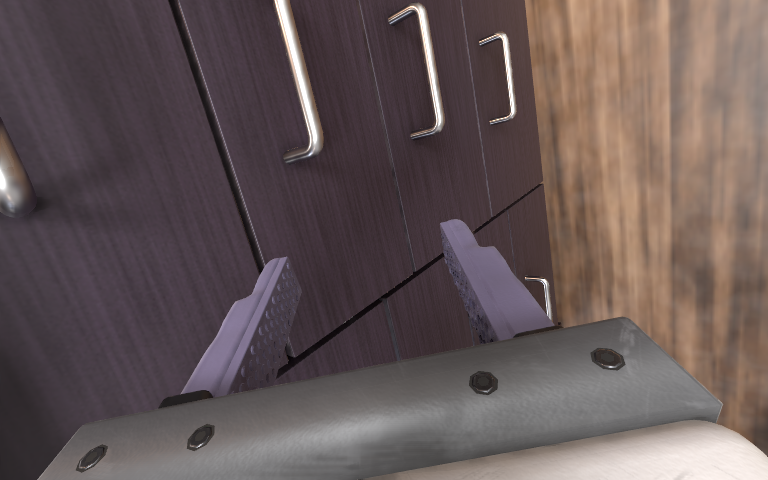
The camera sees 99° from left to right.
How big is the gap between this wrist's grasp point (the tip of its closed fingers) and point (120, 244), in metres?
0.123

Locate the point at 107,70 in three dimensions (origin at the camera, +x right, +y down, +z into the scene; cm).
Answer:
(-13.3, -8.2, 16.0)

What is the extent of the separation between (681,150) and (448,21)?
0.550m

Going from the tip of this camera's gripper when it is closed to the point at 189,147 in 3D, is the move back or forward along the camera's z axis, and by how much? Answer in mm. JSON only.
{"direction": "forward", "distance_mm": 35}

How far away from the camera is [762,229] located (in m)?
0.603

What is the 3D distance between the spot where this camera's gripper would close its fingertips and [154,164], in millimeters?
125

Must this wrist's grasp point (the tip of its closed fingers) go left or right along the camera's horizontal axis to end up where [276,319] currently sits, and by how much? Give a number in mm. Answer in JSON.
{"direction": "left", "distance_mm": 32}

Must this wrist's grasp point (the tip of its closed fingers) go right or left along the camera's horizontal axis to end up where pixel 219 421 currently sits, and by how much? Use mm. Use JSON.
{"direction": "left", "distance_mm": 23}

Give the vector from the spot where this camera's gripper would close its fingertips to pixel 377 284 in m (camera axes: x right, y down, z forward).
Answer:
(0.001, 0.033, 0.153)

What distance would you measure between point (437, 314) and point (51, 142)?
1.119 ft

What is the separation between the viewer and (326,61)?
0.262 m

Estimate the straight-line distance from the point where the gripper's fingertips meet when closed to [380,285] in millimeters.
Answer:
160

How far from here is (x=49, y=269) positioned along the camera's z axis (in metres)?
0.145

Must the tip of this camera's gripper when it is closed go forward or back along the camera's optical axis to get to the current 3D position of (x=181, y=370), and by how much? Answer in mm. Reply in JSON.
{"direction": "forward", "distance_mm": 31}

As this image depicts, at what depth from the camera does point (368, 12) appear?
29.9 cm

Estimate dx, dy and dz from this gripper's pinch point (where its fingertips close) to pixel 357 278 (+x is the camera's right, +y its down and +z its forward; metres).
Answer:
(-0.016, 0.025, 0.134)

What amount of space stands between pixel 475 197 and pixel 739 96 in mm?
529

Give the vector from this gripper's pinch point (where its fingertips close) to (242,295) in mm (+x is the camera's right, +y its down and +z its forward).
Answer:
(-82, 27, 57)

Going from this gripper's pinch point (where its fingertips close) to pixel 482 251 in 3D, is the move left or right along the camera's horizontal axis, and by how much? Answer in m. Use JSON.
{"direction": "right", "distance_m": 0.042}

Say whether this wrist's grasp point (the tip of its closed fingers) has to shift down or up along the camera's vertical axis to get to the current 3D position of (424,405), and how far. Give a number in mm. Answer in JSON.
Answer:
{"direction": "down", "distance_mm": 19}
